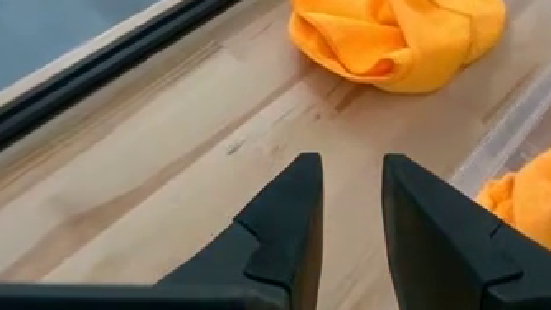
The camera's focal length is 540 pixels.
Check whether the orange microfiber towel at pixel (395, 32) lies right of the TCP. Yes.
Is the orange microfiber towel at pixel (395, 32) beyond where the jaws end up after a 0.6 metres advance along their pointing direction? No.
